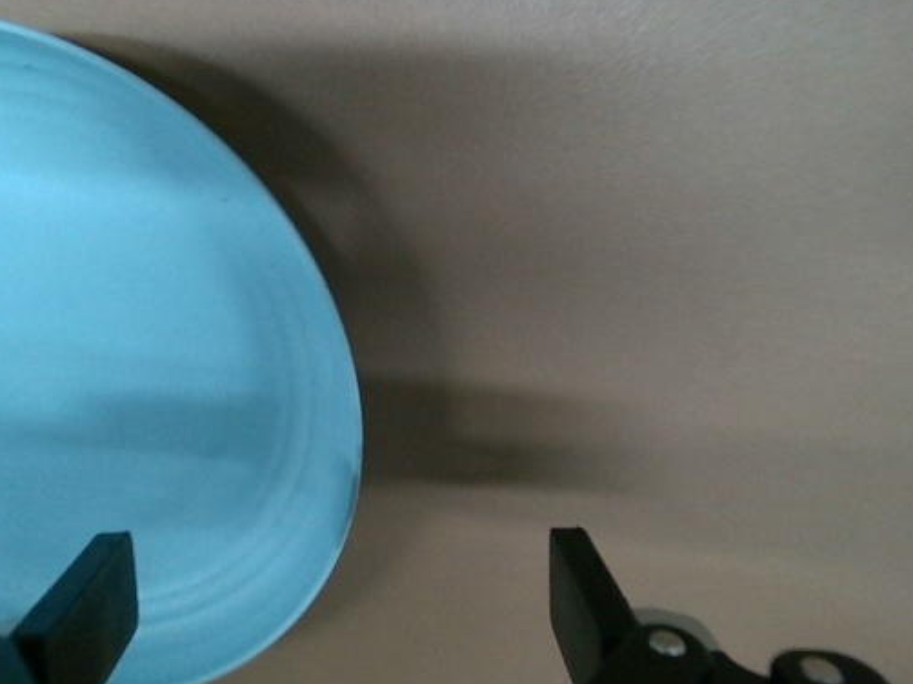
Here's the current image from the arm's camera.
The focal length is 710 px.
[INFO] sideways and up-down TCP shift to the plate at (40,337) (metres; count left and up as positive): (0.09, 0.04)
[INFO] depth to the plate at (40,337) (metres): 0.20
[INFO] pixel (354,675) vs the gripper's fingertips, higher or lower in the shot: lower
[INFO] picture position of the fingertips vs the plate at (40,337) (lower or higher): lower
